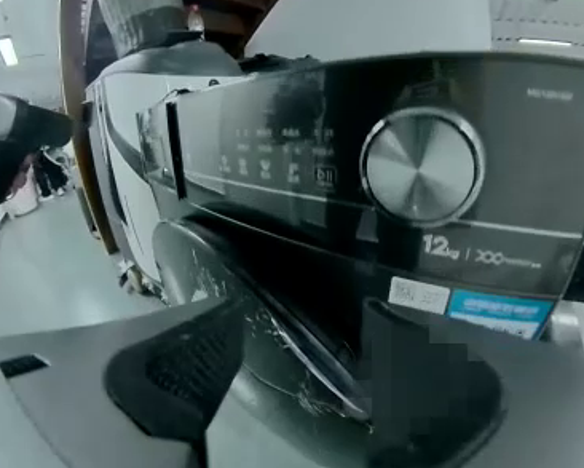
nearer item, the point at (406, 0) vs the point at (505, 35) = the point at (406, 0)
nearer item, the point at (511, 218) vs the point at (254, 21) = the point at (511, 218)
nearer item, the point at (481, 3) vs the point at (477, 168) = the point at (477, 168)
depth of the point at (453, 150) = 9.7 centimetres
